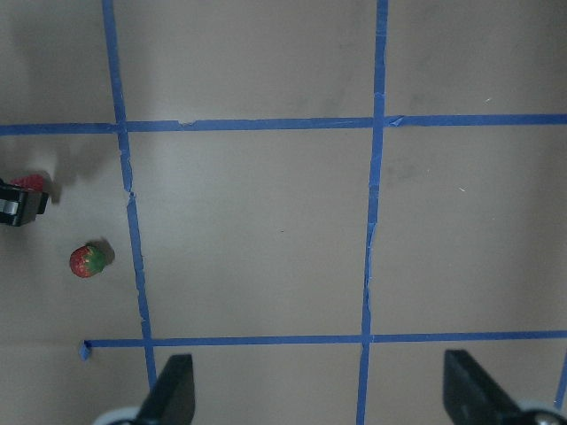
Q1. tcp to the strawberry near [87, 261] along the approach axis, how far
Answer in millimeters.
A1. 237 millimeters

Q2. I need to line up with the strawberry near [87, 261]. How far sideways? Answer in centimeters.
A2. left 20.7 centimeters

